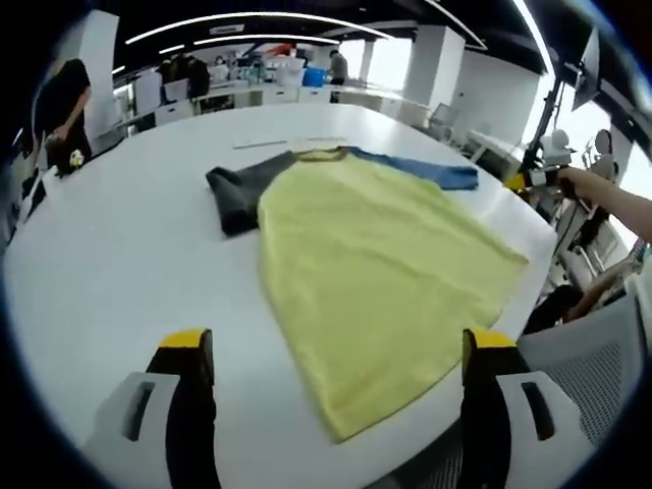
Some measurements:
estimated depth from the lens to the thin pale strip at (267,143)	461 mm.
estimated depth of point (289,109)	788 mm.
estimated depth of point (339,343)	165 mm.
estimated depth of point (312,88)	1957 mm.
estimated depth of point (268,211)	272 mm.
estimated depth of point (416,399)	132 mm.
